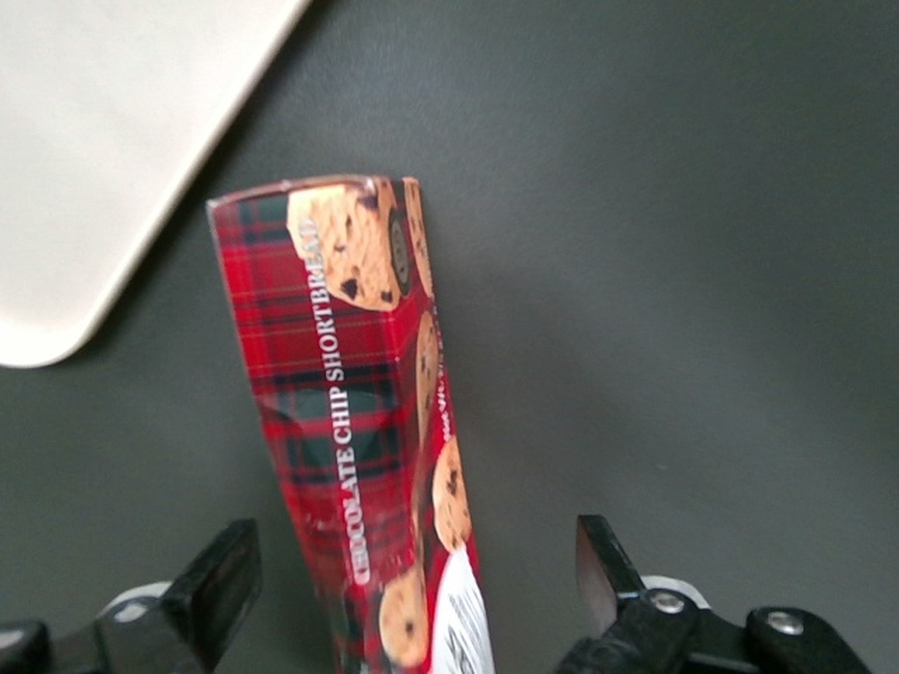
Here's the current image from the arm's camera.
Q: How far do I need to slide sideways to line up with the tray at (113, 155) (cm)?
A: 10.4 centimeters to the left
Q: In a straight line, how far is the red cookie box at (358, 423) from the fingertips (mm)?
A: roughly 48 millimeters
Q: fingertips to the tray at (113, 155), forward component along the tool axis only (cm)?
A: roughly 4.1 centimeters
